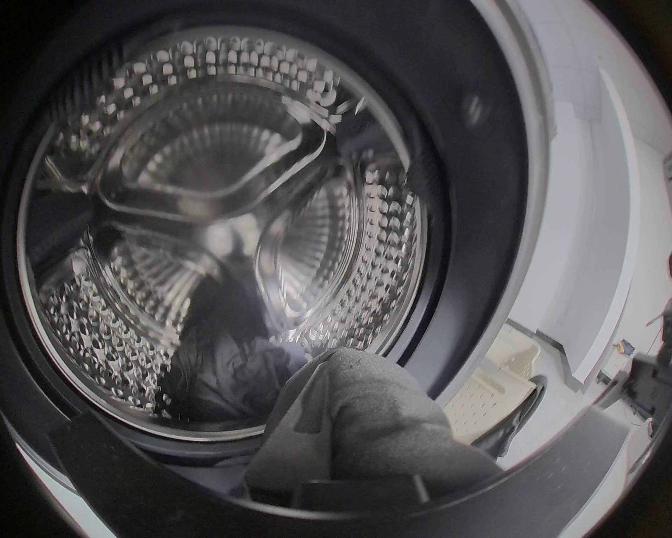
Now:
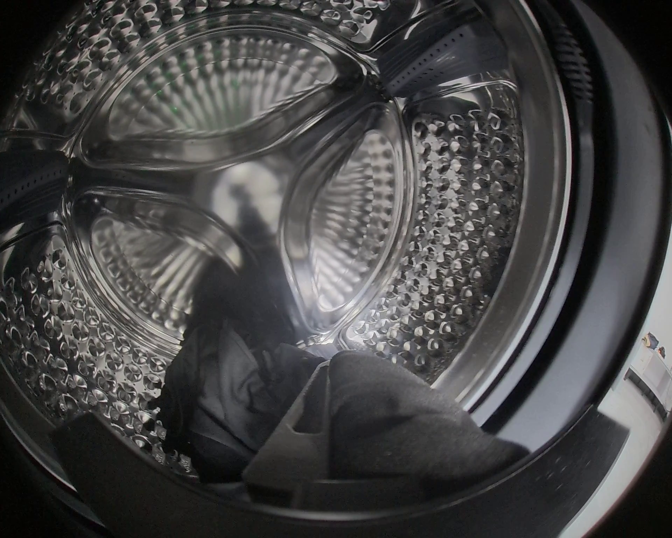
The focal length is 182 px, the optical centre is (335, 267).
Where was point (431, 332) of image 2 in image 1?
[367, 333]
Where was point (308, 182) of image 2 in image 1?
[277, 223]
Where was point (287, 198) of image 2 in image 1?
[263, 235]
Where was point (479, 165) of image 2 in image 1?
[406, 211]
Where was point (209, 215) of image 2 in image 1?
[204, 251]
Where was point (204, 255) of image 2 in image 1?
[199, 275]
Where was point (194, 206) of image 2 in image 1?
[194, 244]
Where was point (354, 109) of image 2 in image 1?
[314, 163]
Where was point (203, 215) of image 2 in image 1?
[200, 250]
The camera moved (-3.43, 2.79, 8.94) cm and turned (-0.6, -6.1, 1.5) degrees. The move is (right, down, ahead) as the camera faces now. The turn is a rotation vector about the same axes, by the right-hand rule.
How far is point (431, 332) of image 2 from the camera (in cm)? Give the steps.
In image 1: (367, 333)
Lens distortion: too large to triangulate
Estimated depth ≈ 20.8 cm
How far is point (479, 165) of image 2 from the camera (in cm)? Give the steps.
In image 1: (406, 211)
Lens distortion: too large to triangulate
Estimated depth ≈ 16.1 cm
